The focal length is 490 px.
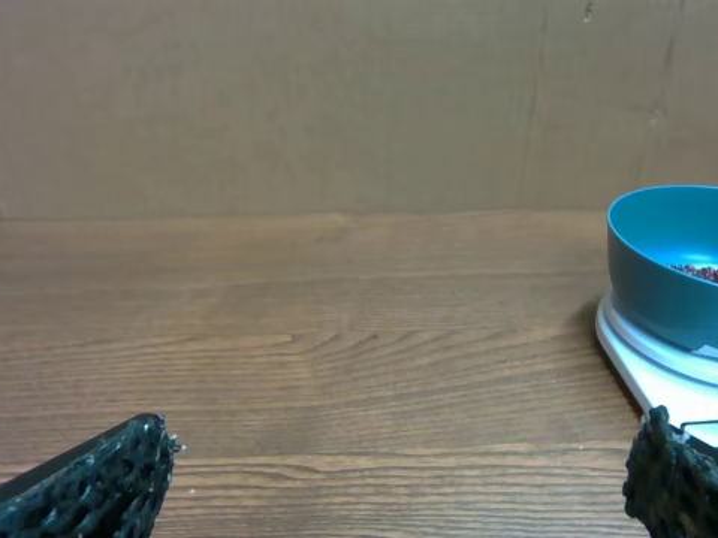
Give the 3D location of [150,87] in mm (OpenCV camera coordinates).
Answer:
(-231, -203, 567)

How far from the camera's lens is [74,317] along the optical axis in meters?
0.454

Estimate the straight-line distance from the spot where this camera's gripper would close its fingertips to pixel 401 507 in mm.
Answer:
197

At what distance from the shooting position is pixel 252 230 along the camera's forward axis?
0.591 metres

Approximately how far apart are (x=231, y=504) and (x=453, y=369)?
0.563 feet

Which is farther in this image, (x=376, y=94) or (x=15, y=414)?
(x=376, y=94)

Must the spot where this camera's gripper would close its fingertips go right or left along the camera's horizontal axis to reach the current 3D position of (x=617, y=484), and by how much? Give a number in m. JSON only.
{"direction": "right", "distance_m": 0.139}

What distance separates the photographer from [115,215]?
0.651 m

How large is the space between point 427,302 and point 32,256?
1.445ft

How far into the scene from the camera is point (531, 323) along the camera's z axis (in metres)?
0.399

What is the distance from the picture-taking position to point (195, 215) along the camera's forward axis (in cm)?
64.2

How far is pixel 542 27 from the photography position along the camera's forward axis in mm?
504

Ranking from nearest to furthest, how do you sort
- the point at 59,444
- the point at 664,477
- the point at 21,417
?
the point at 664,477, the point at 59,444, the point at 21,417

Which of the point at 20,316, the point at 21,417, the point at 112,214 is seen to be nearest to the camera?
the point at 21,417

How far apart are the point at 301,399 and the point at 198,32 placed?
41.4cm

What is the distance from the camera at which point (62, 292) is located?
1.623 ft

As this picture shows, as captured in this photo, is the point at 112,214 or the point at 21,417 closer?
the point at 21,417

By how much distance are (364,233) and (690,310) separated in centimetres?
35.8

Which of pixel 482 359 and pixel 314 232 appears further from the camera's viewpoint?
pixel 314 232

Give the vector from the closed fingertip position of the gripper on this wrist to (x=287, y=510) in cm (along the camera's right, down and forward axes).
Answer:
(-4.7, 9.9, 17.6)

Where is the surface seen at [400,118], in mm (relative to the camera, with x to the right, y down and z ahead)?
(49, -175, 563)

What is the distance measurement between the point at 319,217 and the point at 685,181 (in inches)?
18.37

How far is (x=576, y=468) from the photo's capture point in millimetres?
275

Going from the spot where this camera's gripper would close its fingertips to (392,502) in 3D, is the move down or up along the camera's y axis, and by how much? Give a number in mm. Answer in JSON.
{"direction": "down", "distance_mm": 96}

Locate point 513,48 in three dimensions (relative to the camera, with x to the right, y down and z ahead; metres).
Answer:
(0.170, -0.242, 0.516)

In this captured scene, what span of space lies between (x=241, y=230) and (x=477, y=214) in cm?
28.8

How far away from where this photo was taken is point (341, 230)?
0.577 m
